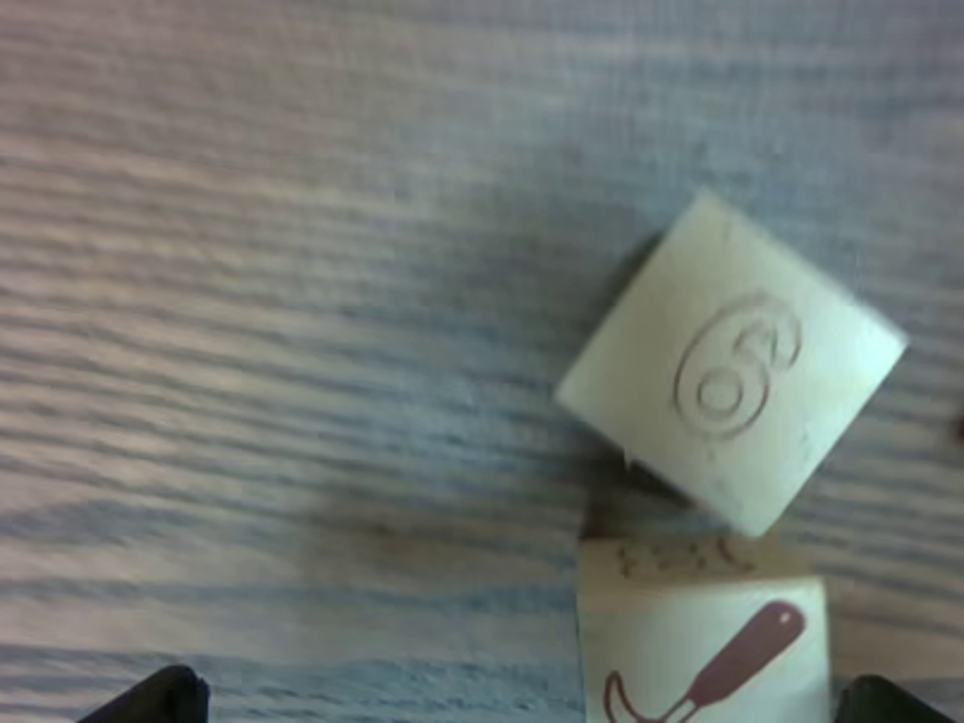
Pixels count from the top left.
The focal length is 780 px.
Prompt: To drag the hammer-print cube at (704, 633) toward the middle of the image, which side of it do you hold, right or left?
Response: Left

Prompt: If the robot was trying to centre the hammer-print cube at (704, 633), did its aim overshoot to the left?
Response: Yes

